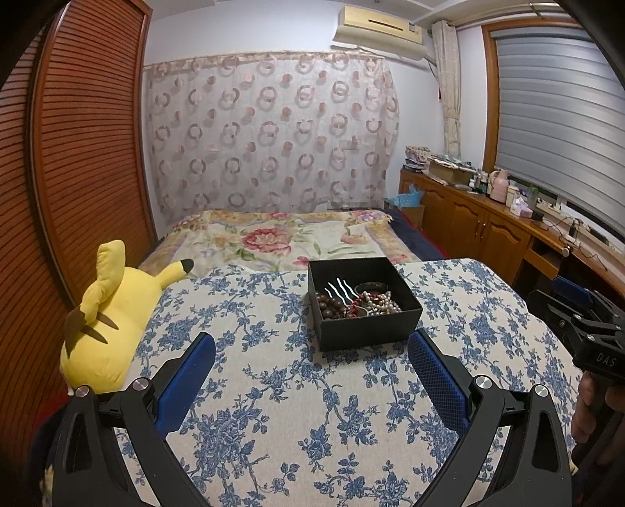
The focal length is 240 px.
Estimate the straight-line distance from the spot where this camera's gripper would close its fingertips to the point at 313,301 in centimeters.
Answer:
19.5

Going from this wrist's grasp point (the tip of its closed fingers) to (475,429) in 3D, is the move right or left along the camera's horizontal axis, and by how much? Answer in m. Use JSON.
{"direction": "right", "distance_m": 0.046}

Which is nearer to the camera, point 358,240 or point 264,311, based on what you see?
point 264,311

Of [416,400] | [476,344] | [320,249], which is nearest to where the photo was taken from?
[416,400]

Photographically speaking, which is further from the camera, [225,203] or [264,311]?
[225,203]

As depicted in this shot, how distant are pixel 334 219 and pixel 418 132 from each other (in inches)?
59.99

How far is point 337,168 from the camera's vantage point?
2069mm

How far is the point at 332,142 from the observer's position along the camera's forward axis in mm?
1942

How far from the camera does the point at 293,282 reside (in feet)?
1.335

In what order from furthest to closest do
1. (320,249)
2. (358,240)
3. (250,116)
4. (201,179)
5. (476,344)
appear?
(201,179) > (250,116) > (358,240) > (320,249) > (476,344)

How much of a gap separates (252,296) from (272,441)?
0.230 m

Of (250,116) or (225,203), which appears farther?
(225,203)

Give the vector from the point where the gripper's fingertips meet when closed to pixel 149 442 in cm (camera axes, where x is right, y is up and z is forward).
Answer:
(-4.2, -1.2, -9.1)

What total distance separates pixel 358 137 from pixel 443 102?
0.942 metres

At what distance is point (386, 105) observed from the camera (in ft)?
5.883

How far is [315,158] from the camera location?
78.68 inches

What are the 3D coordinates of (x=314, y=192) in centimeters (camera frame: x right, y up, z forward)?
(2.1, 67.2, 215.3)

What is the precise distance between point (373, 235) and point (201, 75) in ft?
6.350

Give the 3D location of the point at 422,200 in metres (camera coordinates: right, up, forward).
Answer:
(0.968, 0.571, 1.900)

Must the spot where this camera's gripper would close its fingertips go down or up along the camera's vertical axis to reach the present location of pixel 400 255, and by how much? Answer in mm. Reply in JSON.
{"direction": "up", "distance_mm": 82}

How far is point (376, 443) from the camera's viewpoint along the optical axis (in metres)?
0.181

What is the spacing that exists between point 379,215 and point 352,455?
150.5cm

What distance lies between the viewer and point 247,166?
191.1 centimetres

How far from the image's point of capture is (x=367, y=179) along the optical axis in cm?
214.4

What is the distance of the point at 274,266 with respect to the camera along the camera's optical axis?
0.967m

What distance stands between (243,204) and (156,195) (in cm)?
86.7

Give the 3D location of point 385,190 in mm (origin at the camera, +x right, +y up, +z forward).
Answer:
(718, 732, 2201)
